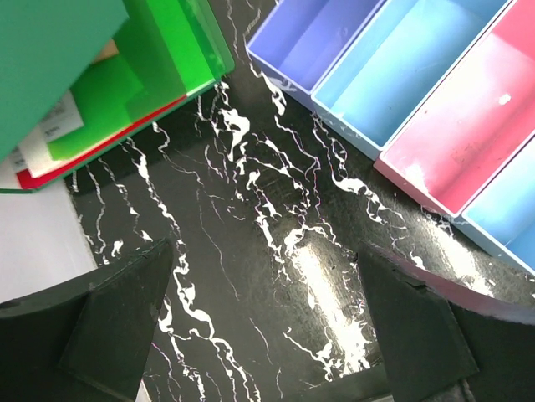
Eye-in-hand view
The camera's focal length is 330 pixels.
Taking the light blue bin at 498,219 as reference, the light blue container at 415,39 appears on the left side in the photo.
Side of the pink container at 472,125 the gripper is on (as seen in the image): left
